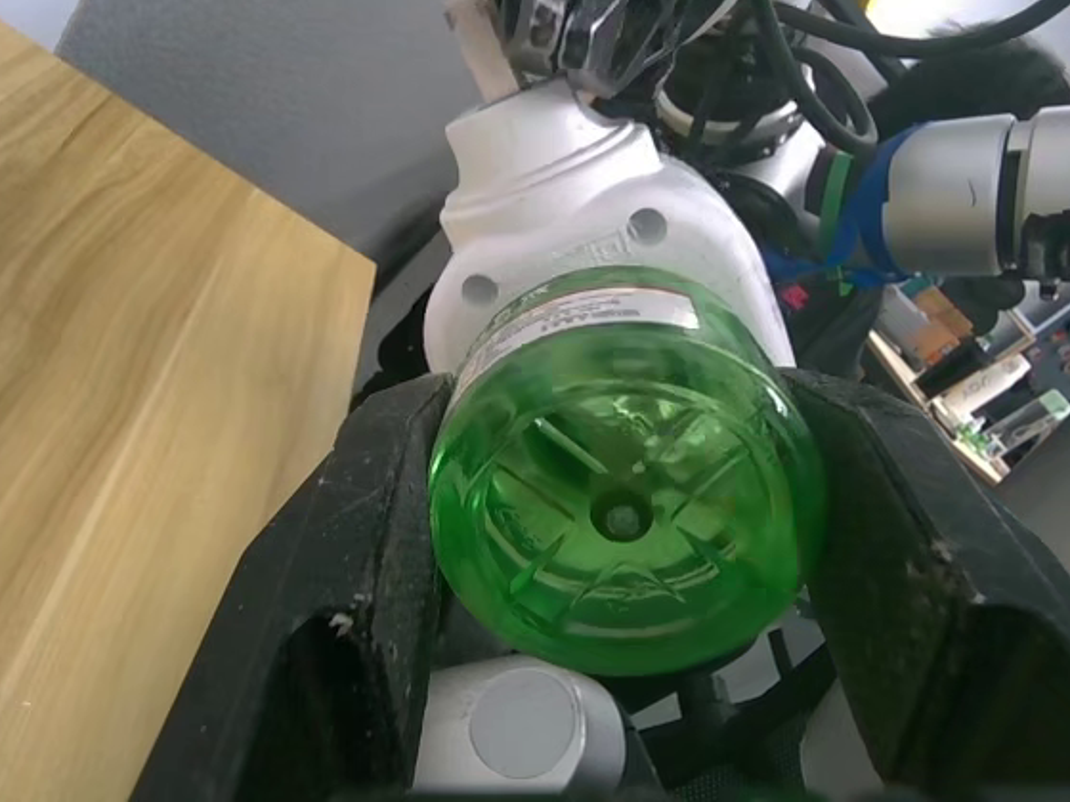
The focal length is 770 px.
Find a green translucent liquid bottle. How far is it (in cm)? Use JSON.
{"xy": [625, 482], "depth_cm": 8.0}
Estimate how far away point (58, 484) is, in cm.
31.0
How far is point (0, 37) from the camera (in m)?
0.475
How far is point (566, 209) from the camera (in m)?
0.123
